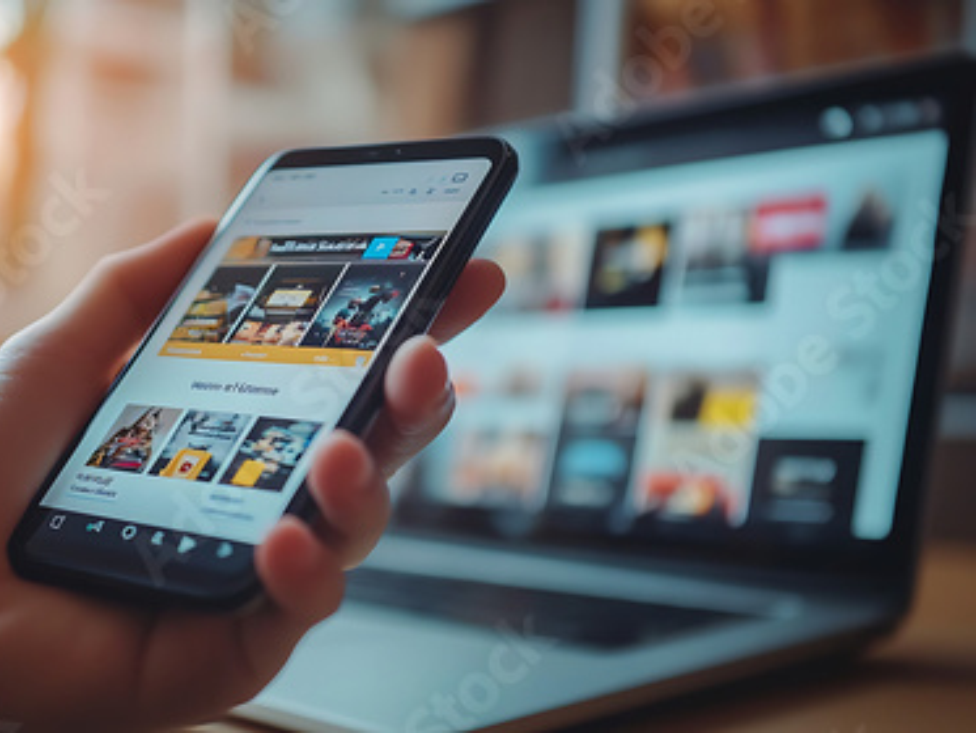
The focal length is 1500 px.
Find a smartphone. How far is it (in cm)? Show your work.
Pixel: (260, 367)
Edges: (71, 587), (474, 137)
Span in the image = √((474 - 71)² + (587 - 137)²) = 604 px
Real span ≈ 15.6 cm
Depth = focal length · real span / span in the image = 1500 · 15.6 / 604 = 38.7 cm
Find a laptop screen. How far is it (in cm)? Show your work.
Pixel: (697, 331)
Edges: (409, 524), (948, 153)
Span in the image = √((948 - 409)² + (524 - 153)²) = 654 px
Real span ≈ 24.5 cm
Depth = focal length · real span / span in the image = 1500 · 24.5 / 654 = 56.2 cm
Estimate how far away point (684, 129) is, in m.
0.588
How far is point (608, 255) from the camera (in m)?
0.603
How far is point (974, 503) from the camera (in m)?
0.718
